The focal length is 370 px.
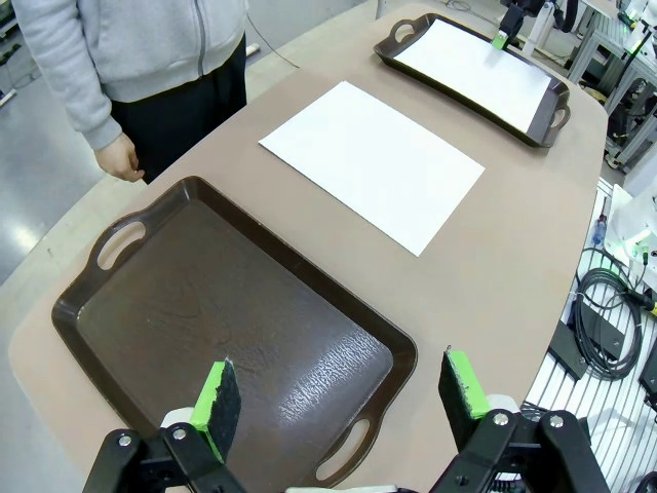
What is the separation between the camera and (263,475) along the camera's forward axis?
0.346 meters

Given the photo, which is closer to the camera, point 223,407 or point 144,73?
point 223,407

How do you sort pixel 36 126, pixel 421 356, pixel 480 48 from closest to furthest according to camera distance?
pixel 421 356, pixel 480 48, pixel 36 126

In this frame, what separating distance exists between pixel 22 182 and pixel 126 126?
5.511 ft

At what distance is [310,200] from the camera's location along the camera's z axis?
20.07 inches

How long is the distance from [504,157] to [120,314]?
63.6 cm

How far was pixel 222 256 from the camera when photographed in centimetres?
46.1

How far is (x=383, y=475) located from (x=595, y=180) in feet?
2.094

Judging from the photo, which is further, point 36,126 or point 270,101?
point 36,126

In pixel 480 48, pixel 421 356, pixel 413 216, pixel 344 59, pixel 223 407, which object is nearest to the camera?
pixel 223 407

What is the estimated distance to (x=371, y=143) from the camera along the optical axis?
0.564 m

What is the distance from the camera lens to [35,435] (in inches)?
40.72

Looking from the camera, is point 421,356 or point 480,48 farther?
point 480,48

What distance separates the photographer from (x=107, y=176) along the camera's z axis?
162.2 centimetres

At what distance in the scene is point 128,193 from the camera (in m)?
1.569

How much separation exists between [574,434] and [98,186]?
6.474 feet

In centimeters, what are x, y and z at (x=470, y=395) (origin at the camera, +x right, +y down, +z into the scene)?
(4.6, 4.6, 10.5)

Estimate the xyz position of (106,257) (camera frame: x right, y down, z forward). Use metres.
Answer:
(-0.302, 0.010, 0.447)

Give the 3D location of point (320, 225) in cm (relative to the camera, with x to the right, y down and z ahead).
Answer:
(-0.8, -3.3, 49.3)

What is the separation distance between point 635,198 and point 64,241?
212.6cm

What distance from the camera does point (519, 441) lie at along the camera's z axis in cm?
8.5

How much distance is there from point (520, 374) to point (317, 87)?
561 mm

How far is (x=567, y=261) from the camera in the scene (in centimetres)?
49.1
